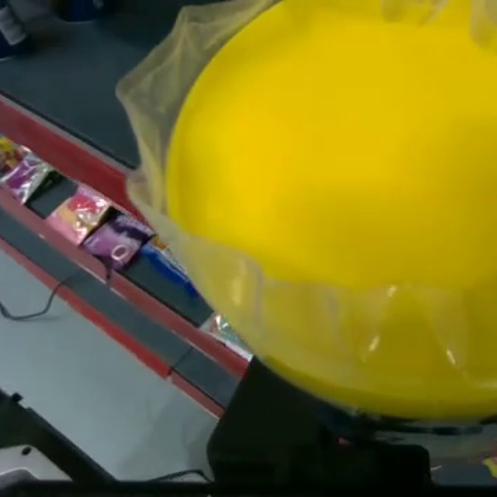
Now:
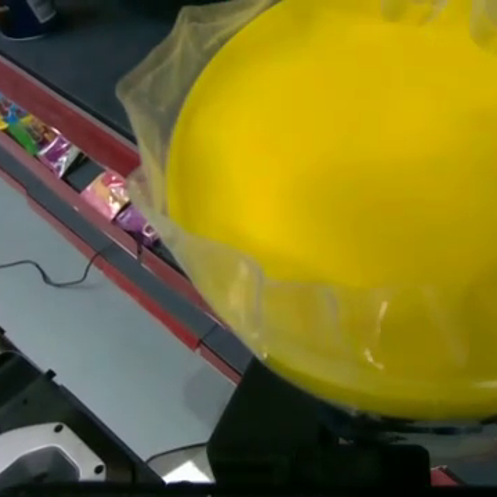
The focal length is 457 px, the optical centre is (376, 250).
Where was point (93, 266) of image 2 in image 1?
[56, 296]
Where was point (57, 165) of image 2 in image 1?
[20, 191]
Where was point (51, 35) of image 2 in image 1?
[21, 57]
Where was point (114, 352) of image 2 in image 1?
[79, 385]
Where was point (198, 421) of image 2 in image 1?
[171, 452]
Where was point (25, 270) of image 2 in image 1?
out of view
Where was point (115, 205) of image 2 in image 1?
[82, 230]
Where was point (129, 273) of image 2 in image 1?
[95, 302]
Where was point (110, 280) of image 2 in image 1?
[74, 310]
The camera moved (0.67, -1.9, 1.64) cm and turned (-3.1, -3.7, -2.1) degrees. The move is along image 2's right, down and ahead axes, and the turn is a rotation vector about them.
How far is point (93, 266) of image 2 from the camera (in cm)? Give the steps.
In image 1: (56, 296)
Lens distortion: small
Without the rotation = (56, 296) rotated by (3.1, 3.7, 2.1) degrees = (98, 259)
Shift in y = 259 − 266 = -7 px, too small to triangulate
Depth by eye ≈ 140.1 cm
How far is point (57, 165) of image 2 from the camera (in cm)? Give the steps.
In image 1: (20, 191)
Lens distortion: small
Without the rotation = (20, 191) rotated by (3.1, 3.7, 2.1) degrees = (65, 157)
Shift in x = 65 − 57 = 8 px, too small to triangulate
Depth by eye ≈ 93.9 cm
